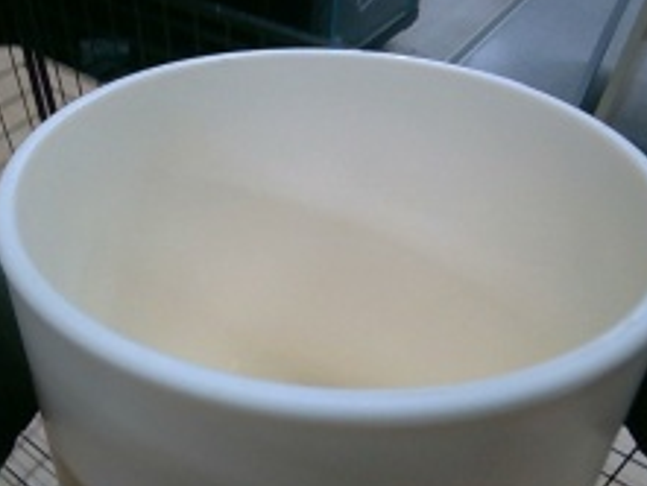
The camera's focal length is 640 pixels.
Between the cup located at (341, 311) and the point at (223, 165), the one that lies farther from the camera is the cup located at (341, 311).
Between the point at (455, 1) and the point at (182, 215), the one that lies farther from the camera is the point at (455, 1).
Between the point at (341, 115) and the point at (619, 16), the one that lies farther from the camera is the point at (619, 16).
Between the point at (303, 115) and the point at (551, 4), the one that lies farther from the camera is the point at (551, 4).
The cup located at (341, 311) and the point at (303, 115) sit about 0.041 meters from each other.
